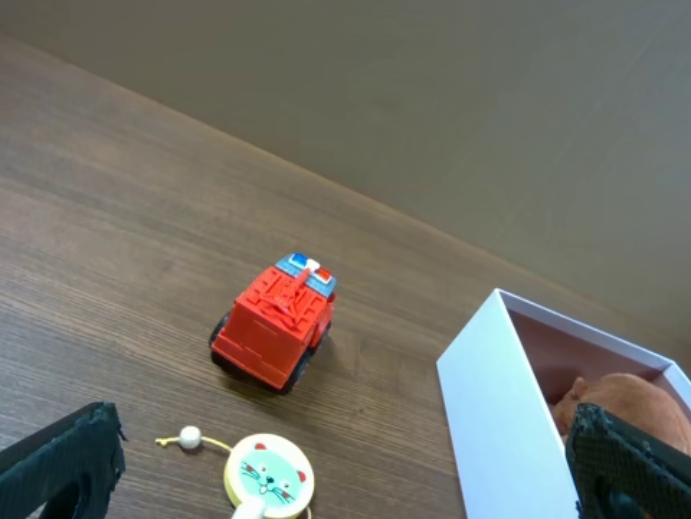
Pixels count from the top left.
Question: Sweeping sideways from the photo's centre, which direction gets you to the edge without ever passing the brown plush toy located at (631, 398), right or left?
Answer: Left.

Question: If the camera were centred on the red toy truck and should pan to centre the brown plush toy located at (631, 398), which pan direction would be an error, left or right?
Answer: Left.

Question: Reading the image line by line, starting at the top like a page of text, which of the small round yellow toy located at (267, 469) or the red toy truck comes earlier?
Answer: The red toy truck.

